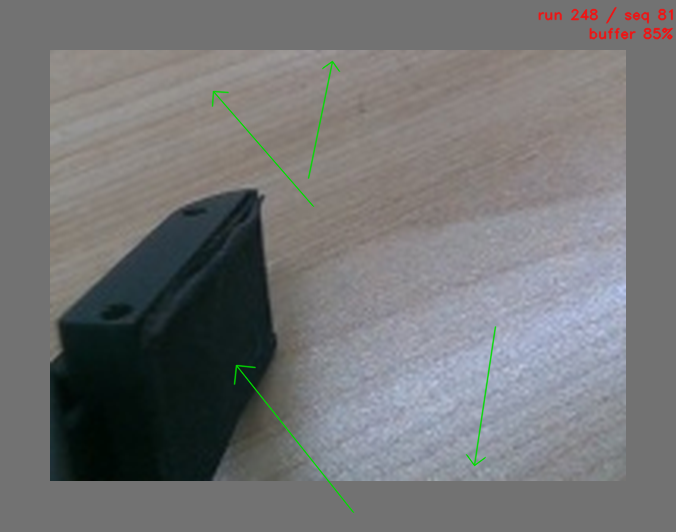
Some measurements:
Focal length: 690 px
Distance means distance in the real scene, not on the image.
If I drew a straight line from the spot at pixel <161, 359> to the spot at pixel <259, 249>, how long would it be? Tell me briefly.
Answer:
Close to 2.5 centimetres.
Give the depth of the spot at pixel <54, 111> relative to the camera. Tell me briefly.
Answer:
That's 13.1 centimetres.
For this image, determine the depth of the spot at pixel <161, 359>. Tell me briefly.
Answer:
7.0 centimetres, roughly.
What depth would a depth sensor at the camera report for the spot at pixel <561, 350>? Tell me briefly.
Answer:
I'd estimate 9.9 centimetres.
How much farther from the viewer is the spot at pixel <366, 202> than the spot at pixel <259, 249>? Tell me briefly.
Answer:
Approximately 2.3 centimetres.
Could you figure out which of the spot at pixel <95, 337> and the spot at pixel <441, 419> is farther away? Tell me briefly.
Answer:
The spot at pixel <441, 419> is further away.
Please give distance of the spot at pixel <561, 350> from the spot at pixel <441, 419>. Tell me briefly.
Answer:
About 2.1 centimetres apart.
